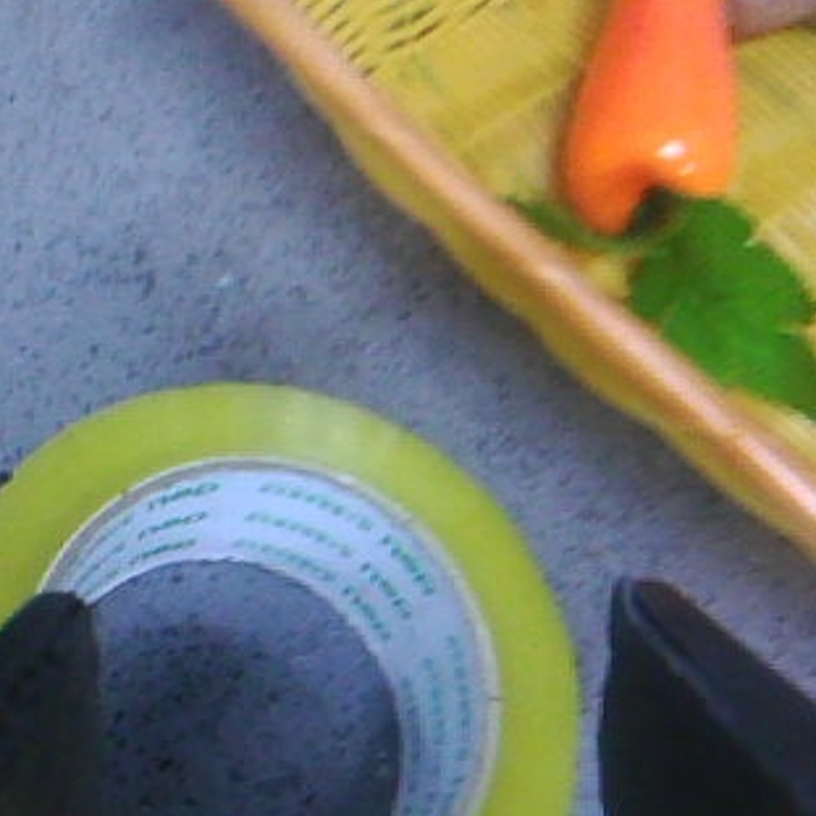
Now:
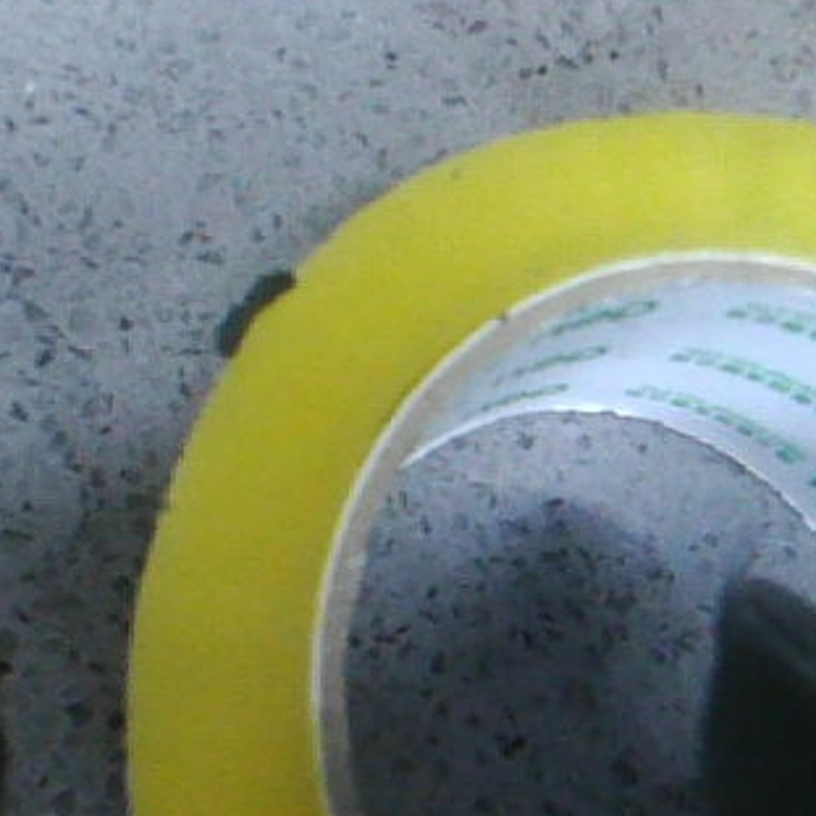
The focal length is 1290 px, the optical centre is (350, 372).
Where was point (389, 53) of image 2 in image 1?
[93, 347]
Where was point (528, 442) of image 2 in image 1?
[178, 579]
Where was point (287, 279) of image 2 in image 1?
[7, 476]
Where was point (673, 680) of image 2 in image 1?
[266, 719]
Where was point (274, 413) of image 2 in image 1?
out of view
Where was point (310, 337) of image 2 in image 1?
[20, 505]
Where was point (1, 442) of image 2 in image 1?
out of view
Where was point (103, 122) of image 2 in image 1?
out of view
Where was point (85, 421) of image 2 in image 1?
out of view
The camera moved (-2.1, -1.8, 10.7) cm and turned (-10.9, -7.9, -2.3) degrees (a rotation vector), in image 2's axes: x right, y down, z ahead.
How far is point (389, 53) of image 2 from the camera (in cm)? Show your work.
Match in image 1: (93, 347)
Lens distortion: small
Corrected for the turn = (93, 347) rotated by (10.9, 7.9, 2.3) degrees = (277, 93)
Parallax in x = 277 - 389 = -112 px
Pixels from centre = 277 - 350 = -73 px
Depth = (focal length * move right - pixels from centre * move ahead) / parallax = (1290 * (-2.1) - (-73) * 10.7) / (-112) = (-2709 - (-781.1)) / (-112) = -1927.9 / (-112) = 17.2 cm
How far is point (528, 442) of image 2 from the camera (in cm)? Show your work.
Match in image 1: (178, 579)
Lens distortion: small
Corrected for the turn = (178, 579) rotated by (10.9, 7.9, 2.3) degrees = (355, 327)
Parallax in x = 355 - 528 = -173 px
Pixels from centre = 355 - 350 = 5 px
Depth = (focal length * move right - pixels from centre * move ahead) / parallax = (1290 * (-2.1) - 5 * 10.7) / (-173) = (-2709 - 53.5) / (-173) = -2762.5 / (-173) = 16.0 cm
